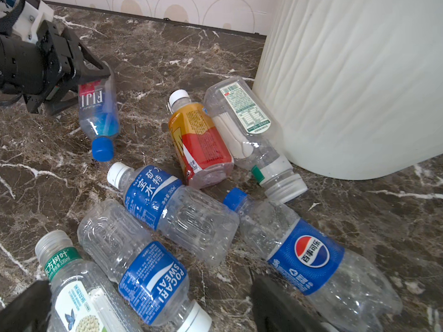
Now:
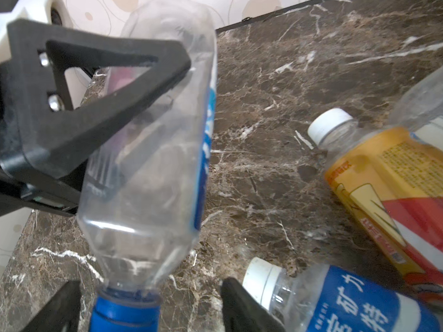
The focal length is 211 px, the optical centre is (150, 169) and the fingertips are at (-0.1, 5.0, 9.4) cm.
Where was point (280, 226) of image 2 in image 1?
[142, 154]
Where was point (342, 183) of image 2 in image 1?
[172, 127]
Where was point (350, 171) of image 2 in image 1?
[175, 120]
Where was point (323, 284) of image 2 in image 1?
[144, 168]
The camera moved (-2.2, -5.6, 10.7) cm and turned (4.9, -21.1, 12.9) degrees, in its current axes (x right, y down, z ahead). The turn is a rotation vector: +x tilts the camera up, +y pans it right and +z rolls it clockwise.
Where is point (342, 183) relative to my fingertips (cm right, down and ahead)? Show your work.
In image 1: (172, 127)
Lens distortion: small
With the camera's turn undone = (172, 127) rotated by (-4.9, 21.1, -12.9) degrees = (247, 129)
Disparity in x = 247 − 342 = -95 px
Pixels from centre = 247 − 150 = 97 px
Depth = (focal length × move right − pixels from centre × move ahead) ÷ disparity = (211 × (-2.2) − 97 × 10.7) ÷ (-95) = (-464.2 − 1037.9) ÷ (-95) = -1502.1 ÷ (-95) = 15.8 cm
Right of the camera = (x − centre x) × depth ÷ focal length = (342 − 150) × 15.8 ÷ 211 = 14.4 cm
Down from the camera = (y − centre y) × depth ÷ focal length = (183 − 169) × 15.8 ÷ 211 = 1.0 cm
From the fingertips = (right, down, depth) − fingertips = (14.4, 1.0, 15.8) − (-0.1, 5.0, 9.4) = (14.5, -4.0, 6.4) cm
Between the fingers? no
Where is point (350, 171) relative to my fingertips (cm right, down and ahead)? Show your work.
In image 1: (175, 120)
Lens distortion: small
With the camera's turn undone = (175, 120) rotated by (-4.9, 21.1, -12.9) degrees = (248, 120)
Disparity in x = 248 − 350 = -102 px
Pixels from centre = 248 − 150 = 98 px
Depth = (focal length × move right − pixels from centre × move ahead) ÷ disparity = (211 × (-2.2) − 98 × 10.7) ÷ (-102) = (-464.2 − 1048.6) ÷ (-102) = -1512.8 ÷ (-102) = 14.8 cm
Right of the camera = (x − centre x) × depth ÷ focal length = (350 − 150) × 14.8 ÷ 211 = 14.0 cm
Down from the camera = (y − centre y) × depth ÷ focal length = (171 − 169) × 14.8 ÷ 211 = 0.1 cm
From the fingertips = (right, down, depth) − fingertips = (14.0, 0.1, 14.8) − (-0.1, 5.0, 9.4) = (14.1, -4.9, 5.4) cm
Between the fingers? no
